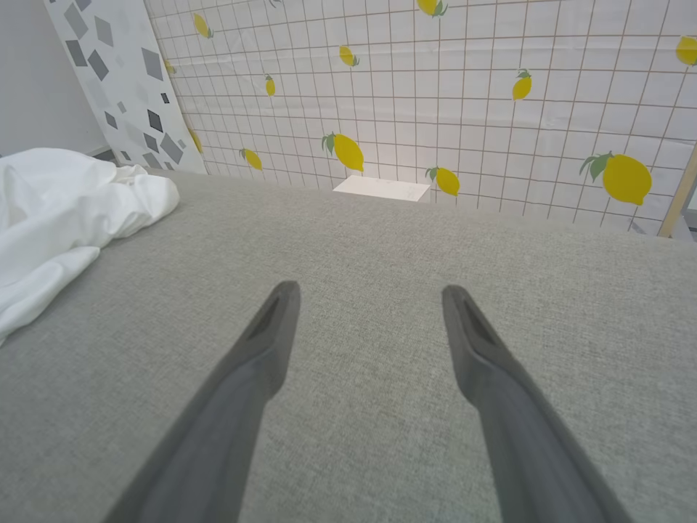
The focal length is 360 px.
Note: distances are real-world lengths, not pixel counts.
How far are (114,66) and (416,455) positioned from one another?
1486mm

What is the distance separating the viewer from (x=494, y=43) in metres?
0.63

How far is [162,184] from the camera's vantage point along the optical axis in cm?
34.0

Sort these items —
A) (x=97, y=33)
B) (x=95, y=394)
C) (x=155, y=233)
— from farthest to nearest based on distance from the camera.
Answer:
(x=97, y=33) → (x=155, y=233) → (x=95, y=394)

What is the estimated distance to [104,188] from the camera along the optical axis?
0.30 meters

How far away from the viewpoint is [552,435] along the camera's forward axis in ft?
0.20

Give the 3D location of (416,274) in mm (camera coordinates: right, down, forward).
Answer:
(43, 8, 229)

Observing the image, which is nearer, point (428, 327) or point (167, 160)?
point (428, 327)

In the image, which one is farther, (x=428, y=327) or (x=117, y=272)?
(x=117, y=272)

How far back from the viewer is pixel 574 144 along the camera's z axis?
25.83 inches

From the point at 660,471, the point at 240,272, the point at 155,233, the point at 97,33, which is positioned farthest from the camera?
the point at 97,33

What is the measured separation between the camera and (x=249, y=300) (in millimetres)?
225

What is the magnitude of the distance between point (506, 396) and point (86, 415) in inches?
7.48

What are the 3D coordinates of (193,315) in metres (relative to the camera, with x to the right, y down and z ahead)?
(-0.094, 0.033, 0.219)

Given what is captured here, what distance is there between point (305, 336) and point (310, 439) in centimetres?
5.8

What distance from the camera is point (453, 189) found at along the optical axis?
836 millimetres

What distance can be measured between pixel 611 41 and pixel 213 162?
1.10 metres

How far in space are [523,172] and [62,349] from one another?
779mm

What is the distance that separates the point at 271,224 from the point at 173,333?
0.13 meters

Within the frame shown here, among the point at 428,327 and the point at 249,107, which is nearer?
the point at 428,327

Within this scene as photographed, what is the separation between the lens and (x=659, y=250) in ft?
0.75

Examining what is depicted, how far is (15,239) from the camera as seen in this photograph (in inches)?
9.38

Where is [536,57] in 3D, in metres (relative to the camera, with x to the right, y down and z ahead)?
(0.328, -0.358, 0.612)
